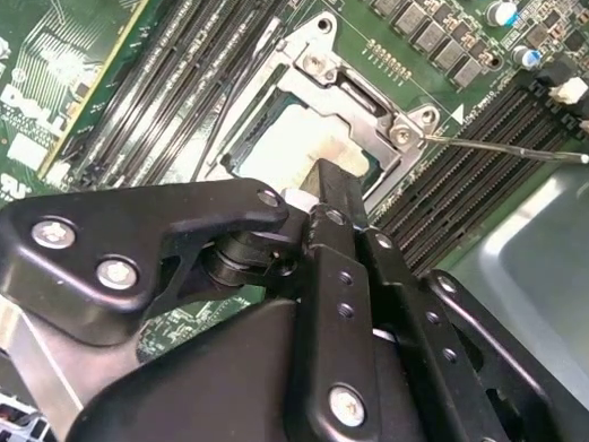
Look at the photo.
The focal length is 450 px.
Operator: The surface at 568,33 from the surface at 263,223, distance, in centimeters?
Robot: 15.1 cm
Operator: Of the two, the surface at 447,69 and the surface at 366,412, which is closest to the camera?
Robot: The surface at 366,412
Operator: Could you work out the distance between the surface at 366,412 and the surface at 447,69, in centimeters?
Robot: 14.7 cm
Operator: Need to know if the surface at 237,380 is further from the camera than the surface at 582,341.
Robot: No
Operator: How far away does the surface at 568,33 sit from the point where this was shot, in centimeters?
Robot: 17.2 cm
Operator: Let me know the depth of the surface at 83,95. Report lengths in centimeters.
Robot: 17.9 cm
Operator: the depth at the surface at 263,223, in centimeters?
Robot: 10.9 cm
